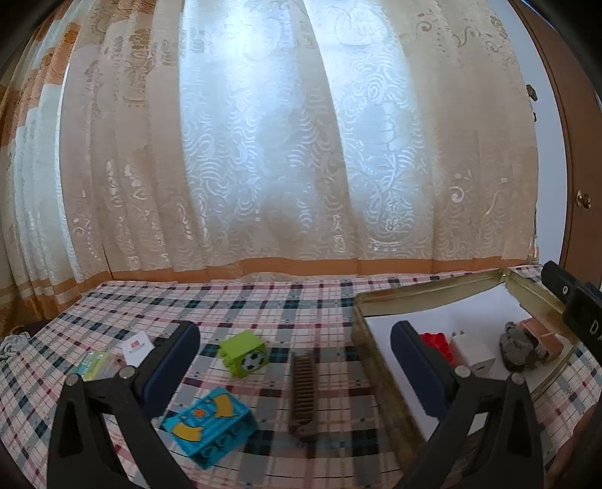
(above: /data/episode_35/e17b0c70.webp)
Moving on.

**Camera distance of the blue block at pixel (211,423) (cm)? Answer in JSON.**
{"estimate_cm": 12.7}

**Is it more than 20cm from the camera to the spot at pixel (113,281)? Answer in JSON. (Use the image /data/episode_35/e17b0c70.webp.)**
{"estimate": true}

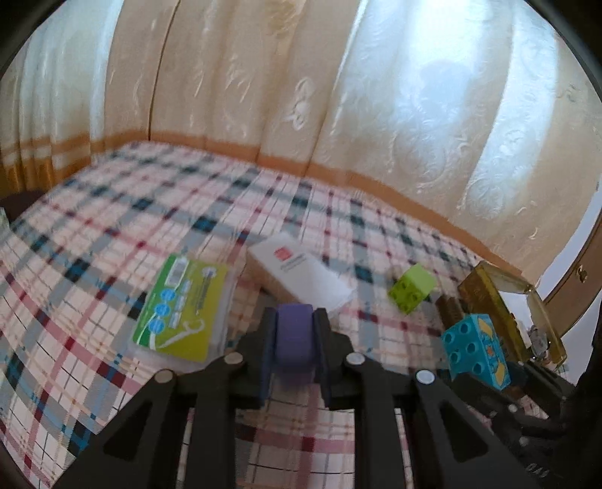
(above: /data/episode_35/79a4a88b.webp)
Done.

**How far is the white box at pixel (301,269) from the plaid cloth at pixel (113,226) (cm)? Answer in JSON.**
{"estimate_cm": 18.9}

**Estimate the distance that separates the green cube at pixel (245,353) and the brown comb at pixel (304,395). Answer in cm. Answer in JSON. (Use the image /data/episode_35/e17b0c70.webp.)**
{"estimate_cm": 7.1}

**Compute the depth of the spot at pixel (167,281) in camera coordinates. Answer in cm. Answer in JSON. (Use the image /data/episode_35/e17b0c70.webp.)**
{"estimate_cm": 44.2}

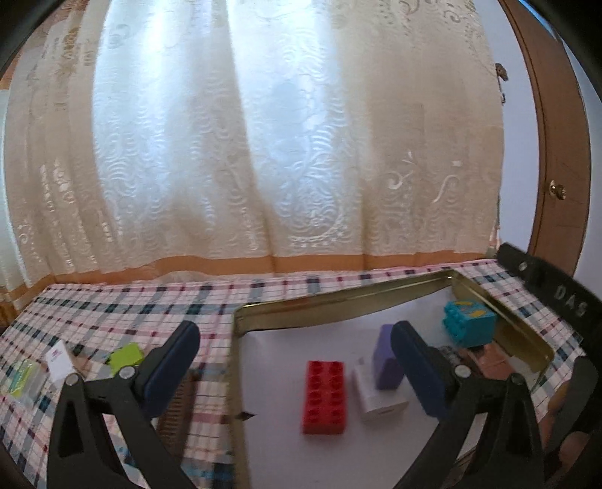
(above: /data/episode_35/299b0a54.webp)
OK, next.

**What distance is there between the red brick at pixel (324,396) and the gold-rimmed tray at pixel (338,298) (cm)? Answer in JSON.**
{"estimate_cm": 11.5}

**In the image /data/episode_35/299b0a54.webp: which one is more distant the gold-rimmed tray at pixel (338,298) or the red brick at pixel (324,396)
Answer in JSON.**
{"estimate": "gold-rimmed tray"}

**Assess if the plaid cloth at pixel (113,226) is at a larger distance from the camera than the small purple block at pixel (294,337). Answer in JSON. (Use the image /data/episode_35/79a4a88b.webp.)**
{"estimate": true}

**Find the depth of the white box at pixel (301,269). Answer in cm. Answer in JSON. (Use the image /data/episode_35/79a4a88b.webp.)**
{"estimate_cm": 16.9}

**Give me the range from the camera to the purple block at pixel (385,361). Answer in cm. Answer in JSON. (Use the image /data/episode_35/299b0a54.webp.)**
{"estimate_cm": 13.8}

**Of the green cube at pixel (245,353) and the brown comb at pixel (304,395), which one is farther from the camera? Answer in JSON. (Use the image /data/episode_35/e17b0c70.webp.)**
{"estimate": "green cube"}

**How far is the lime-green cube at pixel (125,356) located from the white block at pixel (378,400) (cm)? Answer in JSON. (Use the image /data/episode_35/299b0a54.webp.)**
{"estimate_cm": 23.7}

